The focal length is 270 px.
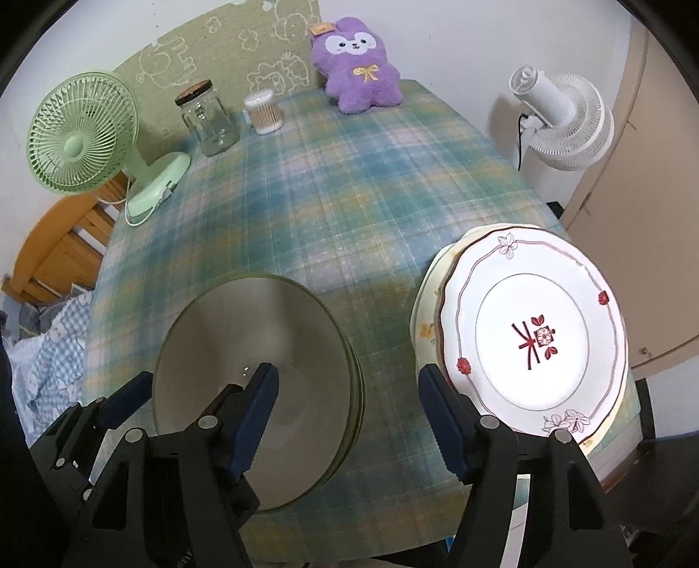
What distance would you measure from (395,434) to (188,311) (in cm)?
17.3

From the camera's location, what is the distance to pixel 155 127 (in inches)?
15.44

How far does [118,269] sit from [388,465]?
47.6 cm

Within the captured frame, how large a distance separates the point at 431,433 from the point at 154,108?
0.721m

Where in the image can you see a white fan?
[563,118]

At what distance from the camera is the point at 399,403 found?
0.652 ft

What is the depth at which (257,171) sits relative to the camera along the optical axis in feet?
1.149

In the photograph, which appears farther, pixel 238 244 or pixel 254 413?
pixel 238 244

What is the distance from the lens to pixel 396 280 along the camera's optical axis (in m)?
0.243

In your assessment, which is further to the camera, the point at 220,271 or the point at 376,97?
the point at 376,97

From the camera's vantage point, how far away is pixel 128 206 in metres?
0.379

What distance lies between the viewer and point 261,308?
0.149 meters

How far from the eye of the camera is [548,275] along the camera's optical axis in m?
0.187

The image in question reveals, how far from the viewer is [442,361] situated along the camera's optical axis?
0.525 feet

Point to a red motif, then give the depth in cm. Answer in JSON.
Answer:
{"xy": [533, 332], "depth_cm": 17.6}

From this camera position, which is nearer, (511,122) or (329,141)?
(329,141)

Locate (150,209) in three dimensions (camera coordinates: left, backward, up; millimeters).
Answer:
(361, -376, 164)

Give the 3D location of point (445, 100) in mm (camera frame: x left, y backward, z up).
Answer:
(-250, -515, 508)

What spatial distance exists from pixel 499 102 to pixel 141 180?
2.959ft

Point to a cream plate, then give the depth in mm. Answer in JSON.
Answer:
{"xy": [426, 315], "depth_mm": 180}
